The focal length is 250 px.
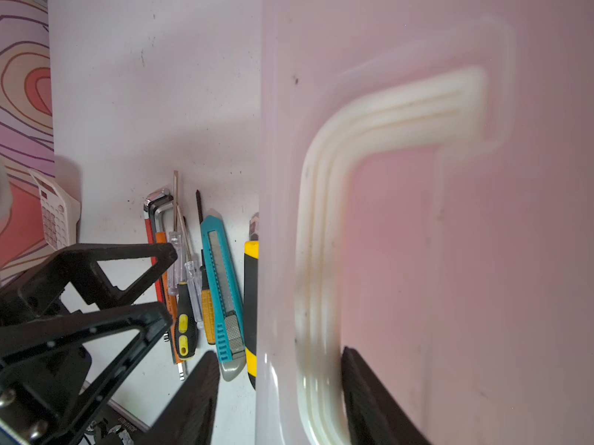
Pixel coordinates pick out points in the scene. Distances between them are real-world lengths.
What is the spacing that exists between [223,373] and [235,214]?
6.37 inches

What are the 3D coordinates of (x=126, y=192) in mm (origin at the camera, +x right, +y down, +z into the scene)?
(-258, -43, 355)

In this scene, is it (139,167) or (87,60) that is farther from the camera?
(87,60)

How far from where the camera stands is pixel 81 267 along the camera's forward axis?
181 millimetres

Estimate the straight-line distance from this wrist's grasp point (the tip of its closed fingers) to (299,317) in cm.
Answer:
2.3

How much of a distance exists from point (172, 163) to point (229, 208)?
0.11 metres

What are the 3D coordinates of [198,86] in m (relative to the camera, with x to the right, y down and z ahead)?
(-0.116, -0.149, 0.281)

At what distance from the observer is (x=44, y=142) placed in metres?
0.49

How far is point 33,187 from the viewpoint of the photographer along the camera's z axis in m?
0.47

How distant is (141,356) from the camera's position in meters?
0.13

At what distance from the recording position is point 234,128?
26.0 cm

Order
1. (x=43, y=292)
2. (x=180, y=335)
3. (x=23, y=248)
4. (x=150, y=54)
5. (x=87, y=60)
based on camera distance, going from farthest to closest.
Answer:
(x=23, y=248), (x=87, y=60), (x=150, y=54), (x=180, y=335), (x=43, y=292)

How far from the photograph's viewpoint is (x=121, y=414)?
38.2cm

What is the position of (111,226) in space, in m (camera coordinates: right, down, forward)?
(-0.297, 0.005, 0.375)

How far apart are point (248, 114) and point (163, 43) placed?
175 mm

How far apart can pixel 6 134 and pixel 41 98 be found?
10.2 cm

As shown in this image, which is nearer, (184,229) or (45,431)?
(45,431)

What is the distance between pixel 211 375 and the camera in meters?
0.08

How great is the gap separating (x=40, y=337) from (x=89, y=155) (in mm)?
413

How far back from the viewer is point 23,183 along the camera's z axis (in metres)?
0.46

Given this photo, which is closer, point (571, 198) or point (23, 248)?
point (571, 198)

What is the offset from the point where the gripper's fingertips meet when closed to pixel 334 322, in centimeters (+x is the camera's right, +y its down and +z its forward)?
(2.5, -0.9, 1.7)

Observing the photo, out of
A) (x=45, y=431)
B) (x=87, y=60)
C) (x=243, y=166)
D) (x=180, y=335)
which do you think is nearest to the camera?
(x=45, y=431)

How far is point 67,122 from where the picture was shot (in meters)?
0.43

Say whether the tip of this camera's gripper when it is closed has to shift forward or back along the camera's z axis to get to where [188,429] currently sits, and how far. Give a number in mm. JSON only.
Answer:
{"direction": "back", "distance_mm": 33}

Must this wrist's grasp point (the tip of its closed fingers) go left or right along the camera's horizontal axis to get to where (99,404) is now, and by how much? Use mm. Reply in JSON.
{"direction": "left", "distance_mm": 91}

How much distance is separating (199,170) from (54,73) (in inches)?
17.62
